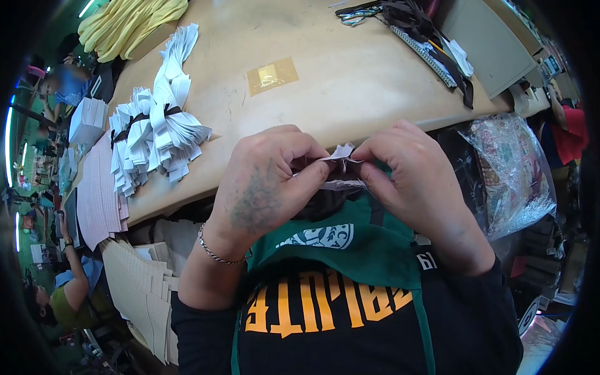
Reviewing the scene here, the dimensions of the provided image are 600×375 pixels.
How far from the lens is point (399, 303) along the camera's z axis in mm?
143

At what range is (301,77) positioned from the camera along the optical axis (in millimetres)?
343

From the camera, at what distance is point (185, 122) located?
0.341 metres

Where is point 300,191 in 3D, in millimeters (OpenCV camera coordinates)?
(1, 3, 139)

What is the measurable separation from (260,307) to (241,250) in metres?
0.085

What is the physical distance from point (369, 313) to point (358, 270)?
5.0 cm

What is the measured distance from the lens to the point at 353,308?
16.7 cm

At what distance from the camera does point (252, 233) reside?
131mm

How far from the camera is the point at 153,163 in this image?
0.998 feet

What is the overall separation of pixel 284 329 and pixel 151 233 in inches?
22.82

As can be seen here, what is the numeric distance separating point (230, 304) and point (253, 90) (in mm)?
375

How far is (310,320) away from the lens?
0.157 m

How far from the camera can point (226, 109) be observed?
0.360m

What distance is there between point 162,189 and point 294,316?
0.394 m

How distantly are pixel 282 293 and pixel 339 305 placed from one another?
64mm

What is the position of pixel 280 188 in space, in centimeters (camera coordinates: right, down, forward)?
(-1.3, 0.1, 13.0)

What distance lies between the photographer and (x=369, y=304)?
0.162 m

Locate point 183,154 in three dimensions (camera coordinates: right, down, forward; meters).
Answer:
(-0.247, -0.072, 0.356)
